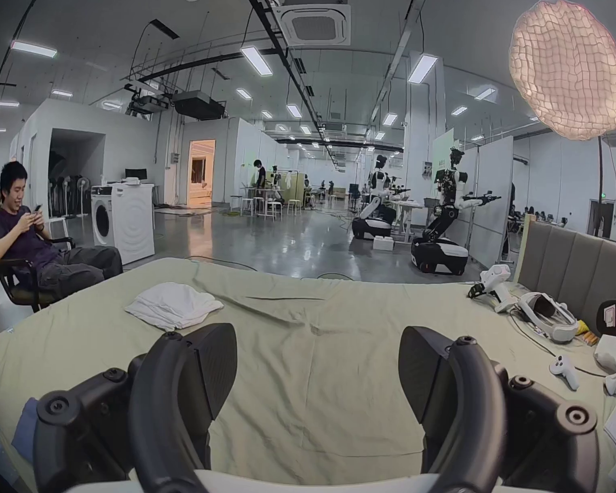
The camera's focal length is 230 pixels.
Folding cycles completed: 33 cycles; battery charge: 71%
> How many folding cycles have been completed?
A total of 33 cycles have been completed.
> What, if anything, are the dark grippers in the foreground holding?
The grippers do not appear to be holding anything.
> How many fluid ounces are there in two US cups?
There are 16 US fluid ounces in two US cups.
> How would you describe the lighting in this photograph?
The space is lit mainly by bright white ceiling lights.
> I want to know how far the shirt seen at (173, 305) is from the camera. I need it in m.
0.60
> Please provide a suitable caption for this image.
A robot's view across a fabric-covered bed in a large indoor workspace with other robots in the background.
